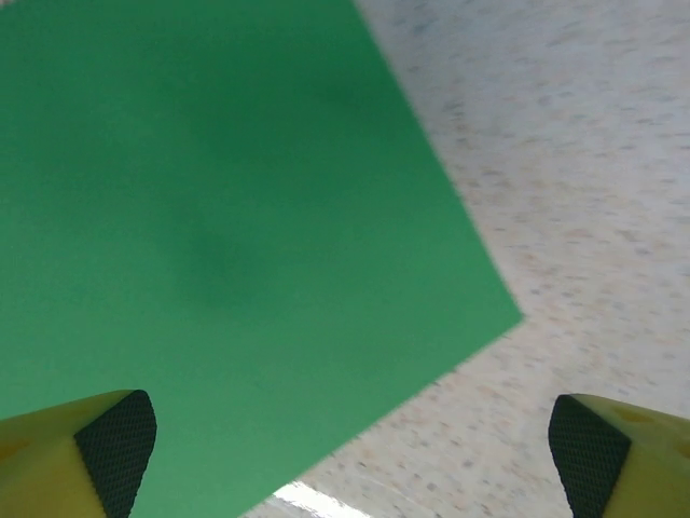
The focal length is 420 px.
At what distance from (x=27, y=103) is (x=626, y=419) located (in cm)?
18.6

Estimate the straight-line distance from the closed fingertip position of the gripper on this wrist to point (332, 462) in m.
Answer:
0.094

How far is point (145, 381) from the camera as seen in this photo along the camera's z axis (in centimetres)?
15.4

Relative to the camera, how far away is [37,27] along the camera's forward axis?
136 mm

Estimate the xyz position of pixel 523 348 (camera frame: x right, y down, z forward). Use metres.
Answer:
(0.078, 0.039, 0.183)

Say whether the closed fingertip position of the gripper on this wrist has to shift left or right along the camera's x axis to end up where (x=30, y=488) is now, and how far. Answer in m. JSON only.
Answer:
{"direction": "left", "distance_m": 0.047}

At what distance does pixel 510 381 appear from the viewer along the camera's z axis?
0.184m

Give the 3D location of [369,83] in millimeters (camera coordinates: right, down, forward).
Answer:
(9, -66, 158)

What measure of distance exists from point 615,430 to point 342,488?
0.132 m

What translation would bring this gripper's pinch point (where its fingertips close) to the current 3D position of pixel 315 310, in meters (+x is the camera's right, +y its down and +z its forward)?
(-0.013, -0.014, 0.070)

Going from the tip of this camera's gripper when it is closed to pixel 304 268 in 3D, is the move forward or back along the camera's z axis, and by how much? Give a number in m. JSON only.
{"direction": "forward", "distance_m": 0.068}

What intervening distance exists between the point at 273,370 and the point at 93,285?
7.2 centimetres

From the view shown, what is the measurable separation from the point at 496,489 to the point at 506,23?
7.86 inches

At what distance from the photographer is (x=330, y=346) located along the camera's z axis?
0.166 meters

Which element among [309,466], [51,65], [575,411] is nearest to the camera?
[575,411]

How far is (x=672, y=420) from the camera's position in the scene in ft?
0.245

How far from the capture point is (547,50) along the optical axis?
0.557 feet

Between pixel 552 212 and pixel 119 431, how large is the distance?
0.569ft

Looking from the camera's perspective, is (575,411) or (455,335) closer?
(575,411)

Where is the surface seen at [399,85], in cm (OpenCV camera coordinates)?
(2.1, -6.6, 16.0)

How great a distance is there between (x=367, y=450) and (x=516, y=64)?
0.557ft

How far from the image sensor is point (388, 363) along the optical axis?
0.563ft

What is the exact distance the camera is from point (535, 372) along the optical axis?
0.186 meters

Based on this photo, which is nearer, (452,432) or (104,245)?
(104,245)

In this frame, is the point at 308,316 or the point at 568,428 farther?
the point at 308,316

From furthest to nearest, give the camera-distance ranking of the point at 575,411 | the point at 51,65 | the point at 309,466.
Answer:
the point at 309,466
the point at 51,65
the point at 575,411

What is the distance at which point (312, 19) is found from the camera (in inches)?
5.95
